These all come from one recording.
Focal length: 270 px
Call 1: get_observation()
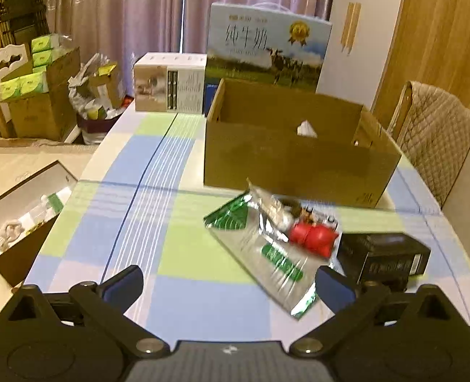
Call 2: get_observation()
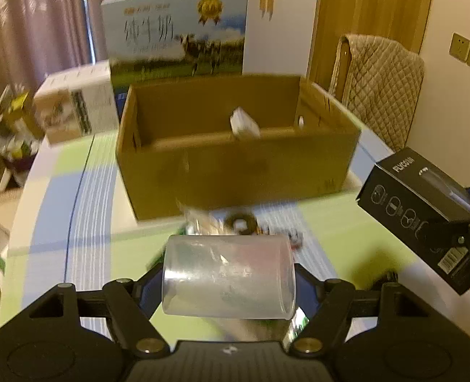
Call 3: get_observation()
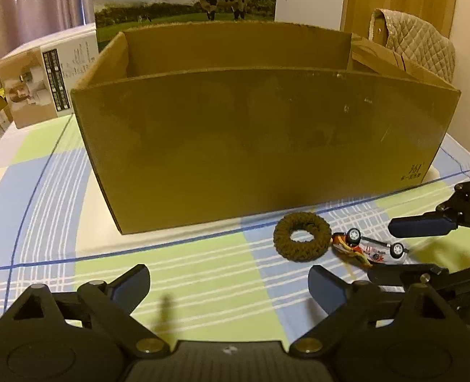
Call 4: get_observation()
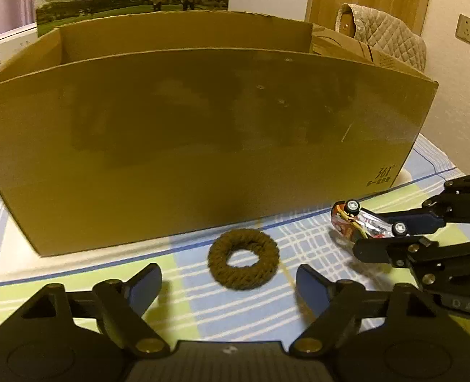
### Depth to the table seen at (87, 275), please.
154 mm from the camera.

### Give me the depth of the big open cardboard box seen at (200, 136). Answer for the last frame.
Looks like 135 mm.

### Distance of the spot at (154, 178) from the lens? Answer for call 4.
Looks like 144 mm.

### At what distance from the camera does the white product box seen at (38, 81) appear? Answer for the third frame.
The camera is 310 mm from the white product box seen at (38, 81).

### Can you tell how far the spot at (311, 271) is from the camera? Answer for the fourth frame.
It's about 127 mm away.

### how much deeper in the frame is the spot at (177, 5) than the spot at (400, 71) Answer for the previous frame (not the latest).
It's 50 mm deeper.

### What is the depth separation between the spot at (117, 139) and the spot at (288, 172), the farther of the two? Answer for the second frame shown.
Around 60 mm, I think.

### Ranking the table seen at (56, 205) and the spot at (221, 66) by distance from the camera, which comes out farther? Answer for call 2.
The spot at (221, 66), it's more distant.

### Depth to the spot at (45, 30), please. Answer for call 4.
Close to 238 mm.

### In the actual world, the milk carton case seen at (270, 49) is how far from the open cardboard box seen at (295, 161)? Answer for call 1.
Around 297 mm, point to point.

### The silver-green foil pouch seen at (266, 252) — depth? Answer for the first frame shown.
Looks like 330 mm.

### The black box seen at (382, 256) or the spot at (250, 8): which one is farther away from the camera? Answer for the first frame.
My answer is the spot at (250, 8).

